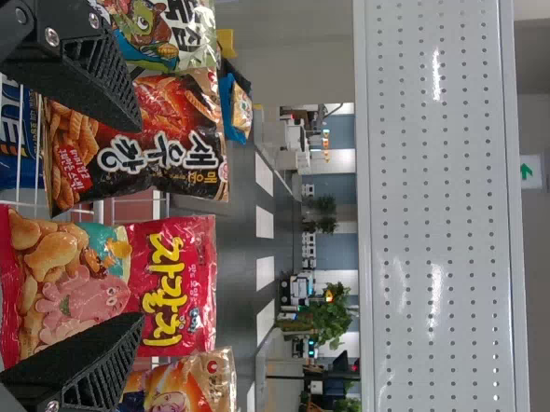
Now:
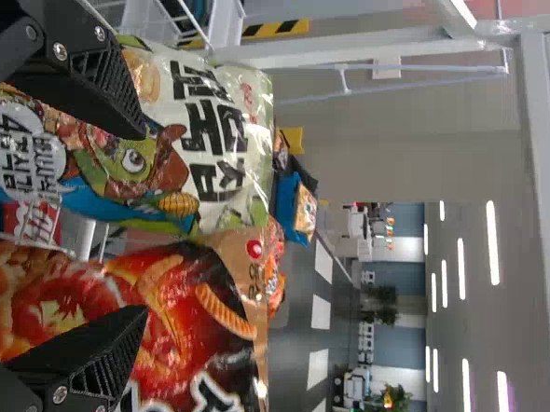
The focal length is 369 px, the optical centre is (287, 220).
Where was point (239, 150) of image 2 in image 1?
[196, 21]
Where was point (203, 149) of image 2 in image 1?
[177, 19]
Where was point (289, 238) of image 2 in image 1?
[228, 136]
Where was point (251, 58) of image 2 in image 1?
out of view
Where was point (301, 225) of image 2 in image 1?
[238, 121]
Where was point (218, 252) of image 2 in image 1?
[193, 75]
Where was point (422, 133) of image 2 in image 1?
[342, 35]
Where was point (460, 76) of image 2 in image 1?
out of view
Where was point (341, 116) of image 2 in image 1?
[269, 19]
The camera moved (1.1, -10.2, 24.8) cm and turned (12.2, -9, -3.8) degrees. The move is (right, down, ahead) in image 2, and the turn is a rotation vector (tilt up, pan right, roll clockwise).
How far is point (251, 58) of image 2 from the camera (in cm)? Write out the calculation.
Same point in image 1: out of view, so can't triangulate
Estimated depth ≈ 31.4 cm
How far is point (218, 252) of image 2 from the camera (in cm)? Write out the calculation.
Same point in image 1: (193, 75)
Lens distortion: small
Corrected for the turn = (193, 75) rotated by (-12.2, 9, 3.8) degrees = (263, 159)
Parallax in y = 159 − 252 = -93 px
Pixels from centre = 159 − 220 = -61 px
Depth = (focal length × move down − pixels from centre × move ahead) ÷ parallax = (369 × (-10.2) − (-61) × 24.8) ÷ (-93) = (-3763.8 − (-1512.8)) ÷ (-93) = -2251 ÷ (-93) = 24.2 cm
